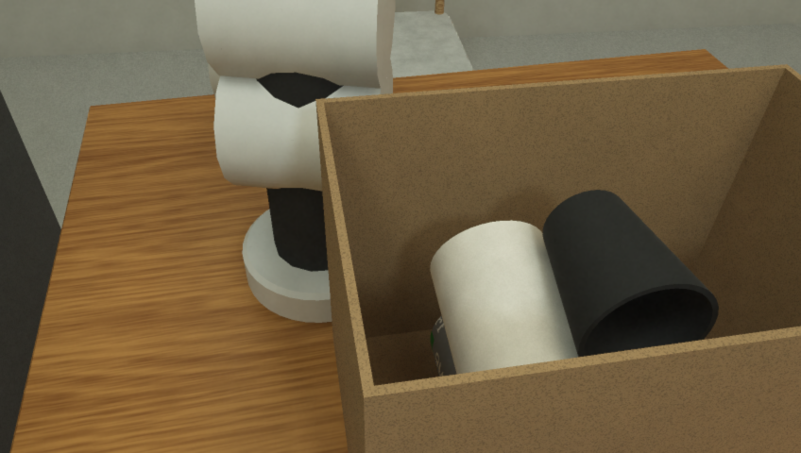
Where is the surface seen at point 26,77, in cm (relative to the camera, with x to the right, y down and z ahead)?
(-145.6, -58.0, 255.8)

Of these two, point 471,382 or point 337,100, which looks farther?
point 337,100

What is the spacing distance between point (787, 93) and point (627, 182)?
110mm

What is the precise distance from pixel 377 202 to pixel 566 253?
0.138m

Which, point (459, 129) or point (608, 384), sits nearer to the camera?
point (608, 384)

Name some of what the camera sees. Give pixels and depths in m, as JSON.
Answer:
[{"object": "cup", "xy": [620, 271], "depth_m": 0.306}]

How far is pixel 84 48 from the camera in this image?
2.695 metres

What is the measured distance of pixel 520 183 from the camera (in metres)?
0.441

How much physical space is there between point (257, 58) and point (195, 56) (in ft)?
8.227

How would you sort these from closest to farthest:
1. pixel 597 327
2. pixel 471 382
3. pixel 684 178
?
pixel 471 382, pixel 597 327, pixel 684 178

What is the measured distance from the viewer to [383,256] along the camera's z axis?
0.463 metres

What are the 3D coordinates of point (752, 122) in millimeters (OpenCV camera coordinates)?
(236, -70, 441)

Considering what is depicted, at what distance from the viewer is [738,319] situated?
0.487 metres

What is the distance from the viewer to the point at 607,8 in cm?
290.3

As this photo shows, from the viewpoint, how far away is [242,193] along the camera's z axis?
655 mm

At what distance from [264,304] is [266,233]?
2.43 inches

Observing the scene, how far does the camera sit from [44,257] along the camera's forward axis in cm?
81.3

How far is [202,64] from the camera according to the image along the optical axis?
2667mm
